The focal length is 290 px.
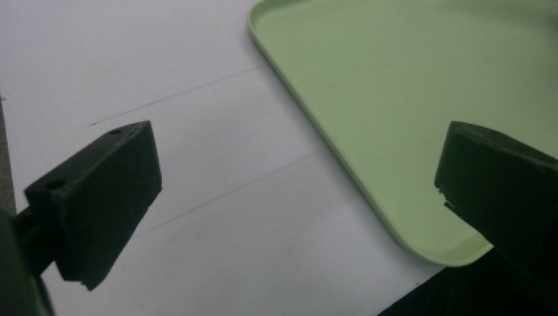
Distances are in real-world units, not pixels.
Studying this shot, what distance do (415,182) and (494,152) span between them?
0.147 m

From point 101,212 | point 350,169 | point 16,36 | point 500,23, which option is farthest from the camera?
point 500,23

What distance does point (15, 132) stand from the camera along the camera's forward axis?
200 millimetres

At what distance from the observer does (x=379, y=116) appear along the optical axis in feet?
0.749

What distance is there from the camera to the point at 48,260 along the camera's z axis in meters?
0.055

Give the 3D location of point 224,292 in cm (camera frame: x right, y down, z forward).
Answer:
(-3.3, 8.0, 16.9)

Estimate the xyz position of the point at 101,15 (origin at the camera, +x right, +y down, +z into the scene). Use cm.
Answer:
(-16.0, -12.9, 25.5)

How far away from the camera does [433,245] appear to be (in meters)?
0.192

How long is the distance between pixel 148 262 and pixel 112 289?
0.023 meters

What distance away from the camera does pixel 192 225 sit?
0.184m

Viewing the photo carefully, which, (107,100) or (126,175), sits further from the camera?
(107,100)

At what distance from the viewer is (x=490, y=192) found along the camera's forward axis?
0.072 metres

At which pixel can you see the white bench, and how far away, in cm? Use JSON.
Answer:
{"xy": [133, 67], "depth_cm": 23.3}

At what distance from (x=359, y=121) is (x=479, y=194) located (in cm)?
15.6

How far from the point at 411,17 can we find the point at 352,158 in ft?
0.566

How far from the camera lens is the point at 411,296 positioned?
178 millimetres

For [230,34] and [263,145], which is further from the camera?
[230,34]

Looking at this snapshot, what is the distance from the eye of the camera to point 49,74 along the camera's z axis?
0.732ft
